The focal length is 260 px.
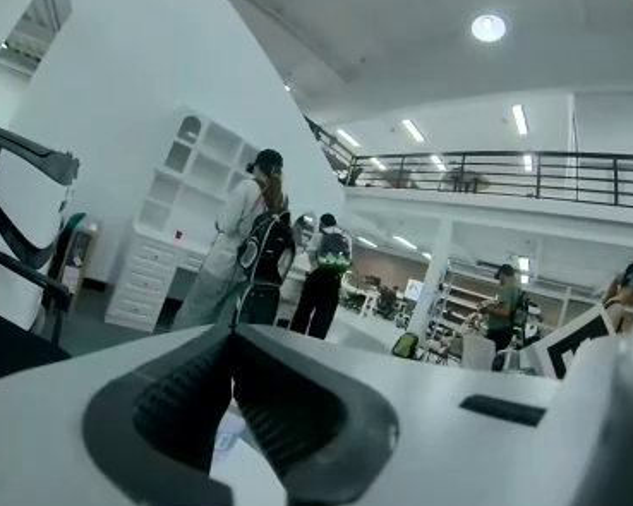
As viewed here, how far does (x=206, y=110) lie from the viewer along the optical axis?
6.606 ft

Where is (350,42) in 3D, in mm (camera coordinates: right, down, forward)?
(1155, -4789, 5029)

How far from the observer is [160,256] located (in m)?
1.619

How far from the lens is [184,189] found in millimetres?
1956

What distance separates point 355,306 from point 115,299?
661.1cm

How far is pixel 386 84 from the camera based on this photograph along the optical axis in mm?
5671

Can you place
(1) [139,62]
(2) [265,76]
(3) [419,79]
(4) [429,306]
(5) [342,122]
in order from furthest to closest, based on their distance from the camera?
(5) [342,122]
(3) [419,79]
(4) [429,306]
(2) [265,76]
(1) [139,62]

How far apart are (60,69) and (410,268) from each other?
8.225m

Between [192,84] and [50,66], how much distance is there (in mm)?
1303

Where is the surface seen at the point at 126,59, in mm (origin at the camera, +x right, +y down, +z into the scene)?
(-1502, -1624, 1359)

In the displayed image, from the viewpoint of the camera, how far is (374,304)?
7.412 m

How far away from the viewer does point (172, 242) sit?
67.24 inches

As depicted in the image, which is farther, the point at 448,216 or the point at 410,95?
the point at 410,95

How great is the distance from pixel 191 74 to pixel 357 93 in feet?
18.276

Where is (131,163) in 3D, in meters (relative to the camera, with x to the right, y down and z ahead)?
(-1.513, -0.716, 1.675)

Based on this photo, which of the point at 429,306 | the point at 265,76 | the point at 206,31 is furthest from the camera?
the point at 429,306

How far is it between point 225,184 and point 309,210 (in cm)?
129.9

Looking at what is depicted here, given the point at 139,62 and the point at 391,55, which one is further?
the point at 391,55

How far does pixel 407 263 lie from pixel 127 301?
23.799 ft

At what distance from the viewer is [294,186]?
118.08 inches

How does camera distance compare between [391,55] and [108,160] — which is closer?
[108,160]

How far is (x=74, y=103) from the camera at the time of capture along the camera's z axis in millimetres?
1194

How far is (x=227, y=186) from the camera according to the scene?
2230 mm
